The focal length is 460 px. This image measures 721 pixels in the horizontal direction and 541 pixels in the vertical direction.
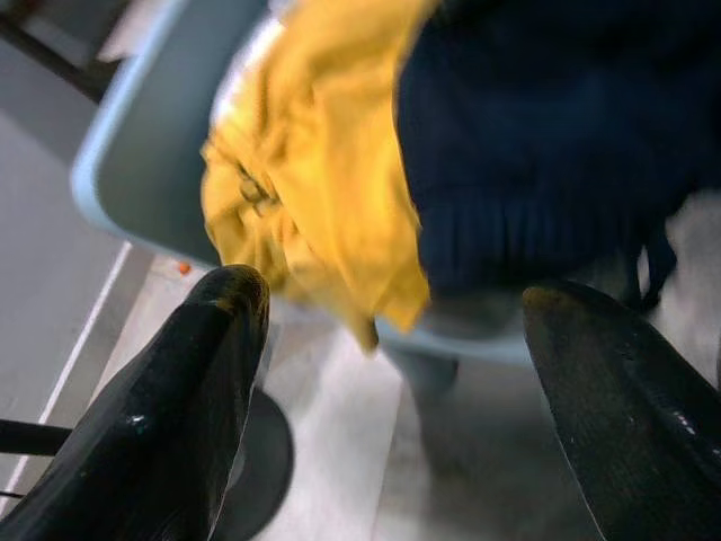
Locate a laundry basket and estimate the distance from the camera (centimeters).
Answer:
(145,147), 31.1 centimeters

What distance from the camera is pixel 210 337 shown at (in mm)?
69

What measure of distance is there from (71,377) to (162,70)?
91.7 cm

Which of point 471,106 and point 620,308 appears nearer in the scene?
point 620,308

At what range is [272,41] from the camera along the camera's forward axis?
0.893 ft

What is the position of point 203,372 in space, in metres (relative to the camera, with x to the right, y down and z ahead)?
(-0.023, 0.015, 0.065)

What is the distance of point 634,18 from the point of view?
0.516 feet

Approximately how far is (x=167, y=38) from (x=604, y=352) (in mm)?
353

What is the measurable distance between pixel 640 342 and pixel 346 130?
0.193 m

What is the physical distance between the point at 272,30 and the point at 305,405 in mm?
671

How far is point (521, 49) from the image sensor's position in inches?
6.47

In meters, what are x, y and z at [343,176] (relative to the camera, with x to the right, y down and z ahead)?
(-0.011, -0.046, 0.226)

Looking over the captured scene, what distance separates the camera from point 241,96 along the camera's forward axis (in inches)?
10.78

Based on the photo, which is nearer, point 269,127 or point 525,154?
point 525,154

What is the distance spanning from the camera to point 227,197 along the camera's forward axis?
0.273 metres

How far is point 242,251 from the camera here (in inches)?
10.85

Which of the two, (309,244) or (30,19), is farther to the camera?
(30,19)

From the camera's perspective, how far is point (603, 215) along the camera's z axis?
0.172 m
